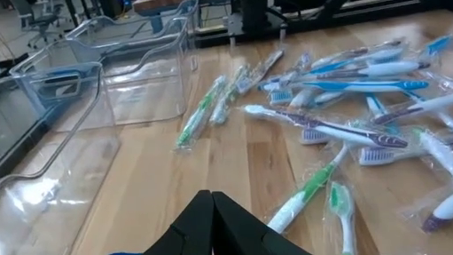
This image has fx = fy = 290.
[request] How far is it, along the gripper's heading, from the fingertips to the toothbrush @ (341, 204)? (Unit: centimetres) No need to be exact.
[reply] 11cm
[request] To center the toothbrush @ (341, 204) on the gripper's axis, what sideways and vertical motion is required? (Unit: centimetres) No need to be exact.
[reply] right 12cm, down 6cm
